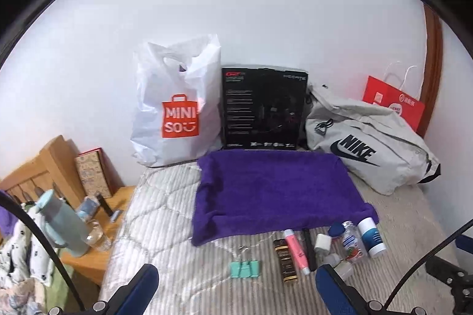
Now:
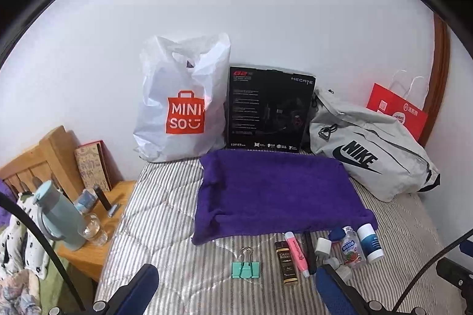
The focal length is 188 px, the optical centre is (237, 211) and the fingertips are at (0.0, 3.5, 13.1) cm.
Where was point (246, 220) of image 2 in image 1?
[243, 219]
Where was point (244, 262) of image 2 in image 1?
[243, 262]
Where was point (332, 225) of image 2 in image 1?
[331, 221]
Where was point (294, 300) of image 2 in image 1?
[294, 298]
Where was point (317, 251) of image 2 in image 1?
[317, 248]
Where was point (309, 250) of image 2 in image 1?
[308, 247]
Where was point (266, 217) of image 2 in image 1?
[263, 216]
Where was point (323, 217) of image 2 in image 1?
[322, 214]
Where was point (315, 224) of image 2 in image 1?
[313, 220]
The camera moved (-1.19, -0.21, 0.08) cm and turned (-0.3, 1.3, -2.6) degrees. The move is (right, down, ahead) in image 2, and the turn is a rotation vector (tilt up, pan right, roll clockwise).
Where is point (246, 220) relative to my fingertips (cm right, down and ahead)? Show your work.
In image 1: (243, 219)
Lens distortion: small
Without the rotation = (243, 219) rotated by (0.3, -1.3, 2.6) degrees = (238, 218)
Parallax in x = 238 − 246 = -8 px, too small to triangulate
Depth ≈ 31.2 cm
Right of the camera = (x − centre x) × depth ÷ focal length = (246 − 237) × 31.2 ÷ 188 = 1.5 cm
Down from the camera = (y − centre y) × depth ÷ focal length = (220 − 211) × 31.2 ÷ 188 = 1.5 cm
From the fingertips = (right, down, depth) − fingertips = (1.5, 1.5, 31.2) − (0.0, 3.5, 13.1) = (1.5, -2.0, 18.1) cm
Between the fingers? no
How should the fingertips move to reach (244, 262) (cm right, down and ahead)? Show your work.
In image 1: (243, 262)
Lens distortion: small
Without the rotation = (243, 262) rotated by (0.3, -1.3, 2.6) degrees = (236, 261)
Parallax in x = 236 − 244 = -8 px, too small to triangulate
Depth ≈ 28.3 cm
Right of the camera ≈ 1.0 cm
Down from the camera ≈ 7.9 cm
From the fingertips = (right, down, depth) − fingertips = (1.0, 7.9, 28.3) − (0.0, 3.5, 13.1) = (1.0, 4.4, 15.2) cm
Between the fingers? no
